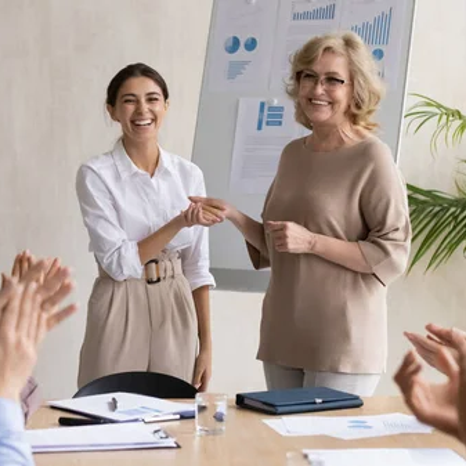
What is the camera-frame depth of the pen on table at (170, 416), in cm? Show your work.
Edges: (139, 418), (195, 415)
True size parallel to the image plane ≈ 15.0 cm
Size in pixels = √((195 - 139)² + (418 - 415)²) = 56 px
Focal length ≈ 1080 px
Depth = focal length · true size / size in pixels = 1080 · 15.0 / 56 = 289.3 cm
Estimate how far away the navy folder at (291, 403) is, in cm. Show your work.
Edges: (237, 405), (358, 396)
True size parallel to the image plane ≈ 33.6 cm
Size in pixels = √((358 - 237)² + (405 - 396)²) = 121 px
Depth = focal length · true size / size in pixels = 1080 · 33.6 / 121 = 299.9 cm
